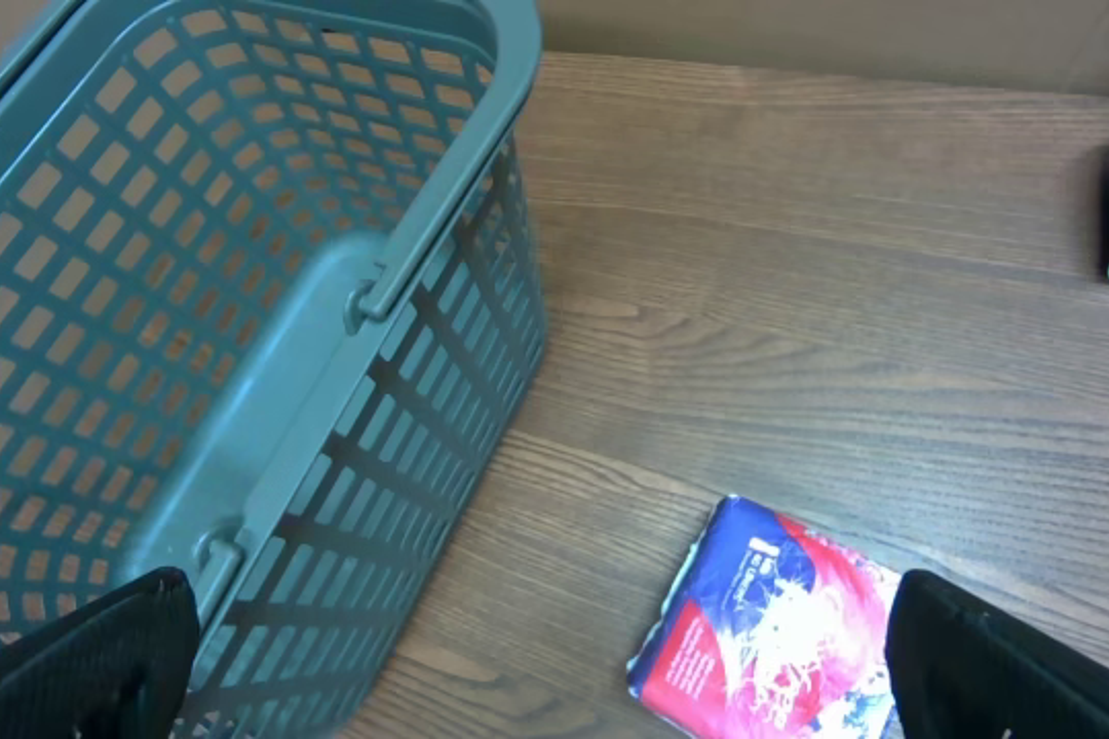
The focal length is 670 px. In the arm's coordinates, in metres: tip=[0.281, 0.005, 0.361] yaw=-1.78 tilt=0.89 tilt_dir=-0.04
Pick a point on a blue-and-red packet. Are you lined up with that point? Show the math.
Blue-and-red packet: pixel (758, 666)
Spot straight below the gripper: (638, 653)
Gap right in the image ≈ 0.066 m
Gap up in the image ≈ -0.006 m
Image right, in the arm's axes = (cos(yaw), sin(yaw)) = (cos(-1.78), sin(-1.78)) = (-0.208, -0.978)
Image up, in the arm's axes = (-sin(yaw), cos(yaw)) = (0.978, -0.208)
Move = gap right × image right + gap up × image up = 0.066 × (-0.208, -0.978) + (-0.006) × (0.978, -0.208) = (-0.020, -0.063) m
New position = tip + move = (0.281, 0.005) + (-0.020, -0.063) = (0.261, -0.058) m
Length of the move = √((-0.020)² + (-0.063)²) = 0.066 m
Lined up (within 0.02 m)? 0.066 ≥ 0.02, so no
